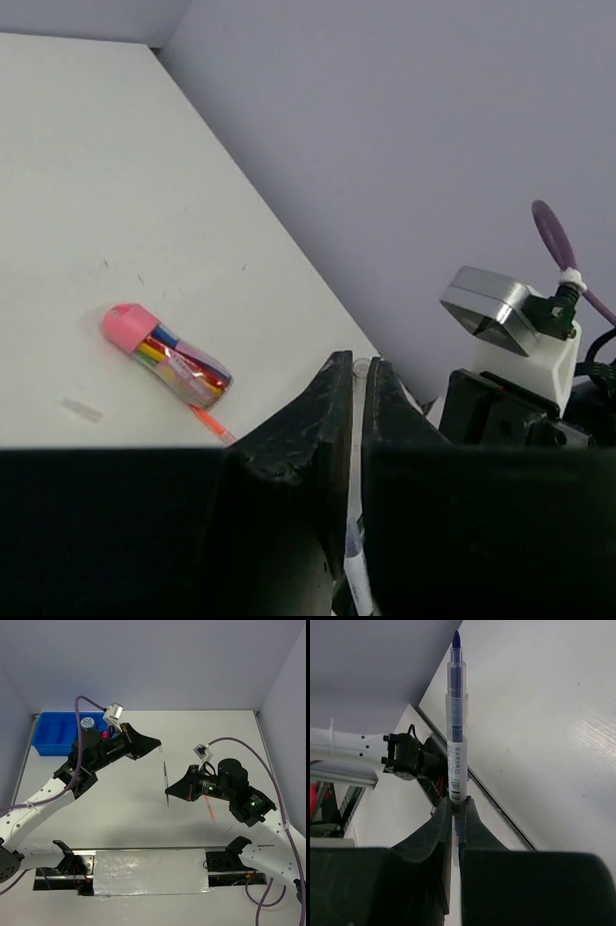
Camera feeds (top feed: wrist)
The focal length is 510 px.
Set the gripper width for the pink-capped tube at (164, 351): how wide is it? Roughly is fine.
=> 4 cm.
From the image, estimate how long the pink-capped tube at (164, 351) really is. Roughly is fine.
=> 13 cm.
